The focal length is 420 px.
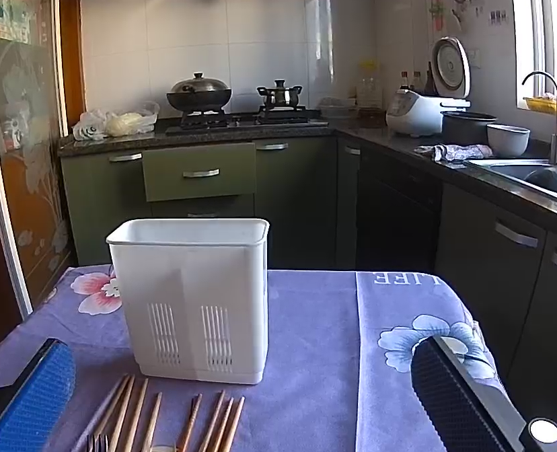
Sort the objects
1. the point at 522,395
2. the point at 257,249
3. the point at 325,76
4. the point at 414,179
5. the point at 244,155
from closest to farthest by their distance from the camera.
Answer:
the point at 257,249 < the point at 522,395 < the point at 414,179 < the point at 244,155 < the point at 325,76

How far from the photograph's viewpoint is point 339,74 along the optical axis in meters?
2.355

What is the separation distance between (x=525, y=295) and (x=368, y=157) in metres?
0.909

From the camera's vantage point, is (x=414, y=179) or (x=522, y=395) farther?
(x=414, y=179)

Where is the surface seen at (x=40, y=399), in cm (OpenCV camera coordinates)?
(-6.1, 4.6, 8.8)

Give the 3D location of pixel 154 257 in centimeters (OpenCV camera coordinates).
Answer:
(-10.7, 2.8, 34.7)

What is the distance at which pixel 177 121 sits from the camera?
6.888 feet

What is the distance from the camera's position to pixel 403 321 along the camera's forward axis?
0.499m

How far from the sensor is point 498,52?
1.418m

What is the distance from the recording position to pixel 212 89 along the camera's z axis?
6.170 ft

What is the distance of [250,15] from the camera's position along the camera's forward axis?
2.145 m

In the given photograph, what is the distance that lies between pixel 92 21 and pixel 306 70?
1.275 meters

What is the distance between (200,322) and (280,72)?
2149 mm

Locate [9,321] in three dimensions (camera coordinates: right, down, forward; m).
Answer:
(-1.003, 0.361, 1.293)

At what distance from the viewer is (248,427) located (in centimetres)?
34.1

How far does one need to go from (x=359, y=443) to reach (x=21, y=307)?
1327 millimetres

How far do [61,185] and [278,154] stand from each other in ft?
3.379

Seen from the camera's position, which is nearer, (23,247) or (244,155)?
(23,247)

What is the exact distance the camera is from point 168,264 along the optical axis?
34.9 centimetres

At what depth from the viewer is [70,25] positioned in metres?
1.819

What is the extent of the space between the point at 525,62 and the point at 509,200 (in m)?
0.935

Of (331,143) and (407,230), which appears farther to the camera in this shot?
(331,143)

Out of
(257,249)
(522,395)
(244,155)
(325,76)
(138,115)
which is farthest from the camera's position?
(325,76)
